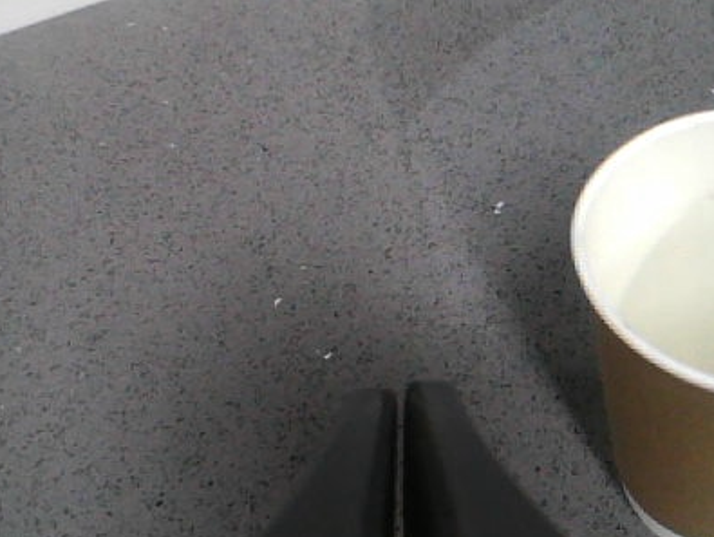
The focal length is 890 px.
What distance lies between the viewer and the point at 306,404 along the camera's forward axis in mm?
358

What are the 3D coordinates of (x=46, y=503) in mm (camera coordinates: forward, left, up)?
(356, 119, -90)

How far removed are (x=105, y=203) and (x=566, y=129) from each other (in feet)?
0.754

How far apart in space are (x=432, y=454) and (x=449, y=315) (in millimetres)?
274

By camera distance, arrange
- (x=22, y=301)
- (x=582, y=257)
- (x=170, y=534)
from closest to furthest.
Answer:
1. (x=582, y=257)
2. (x=170, y=534)
3. (x=22, y=301)

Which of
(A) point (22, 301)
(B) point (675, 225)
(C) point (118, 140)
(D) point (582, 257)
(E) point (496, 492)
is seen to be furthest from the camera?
(C) point (118, 140)

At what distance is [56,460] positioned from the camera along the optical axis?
0.366 meters

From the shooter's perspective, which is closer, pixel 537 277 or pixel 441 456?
pixel 441 456

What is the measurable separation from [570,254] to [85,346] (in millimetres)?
213

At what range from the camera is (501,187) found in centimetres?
40.6

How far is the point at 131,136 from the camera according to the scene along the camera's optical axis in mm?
481

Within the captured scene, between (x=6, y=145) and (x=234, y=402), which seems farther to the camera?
(x=6, y=145)

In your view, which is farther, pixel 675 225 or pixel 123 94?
pixel 123 94

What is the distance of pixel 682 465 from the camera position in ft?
0.788

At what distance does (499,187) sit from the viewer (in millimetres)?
407

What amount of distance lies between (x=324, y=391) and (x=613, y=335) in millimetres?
170

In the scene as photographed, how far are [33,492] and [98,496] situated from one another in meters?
0.028

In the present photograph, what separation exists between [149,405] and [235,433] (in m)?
0.041

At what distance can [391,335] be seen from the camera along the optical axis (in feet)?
1.211

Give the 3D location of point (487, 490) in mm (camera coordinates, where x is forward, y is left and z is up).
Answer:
(90, -13, -22)

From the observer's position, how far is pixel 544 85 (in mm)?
441

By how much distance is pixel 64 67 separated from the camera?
53.0 cm

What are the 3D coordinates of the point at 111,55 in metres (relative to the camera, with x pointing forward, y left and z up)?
(0.529, 0.144, 0.126)
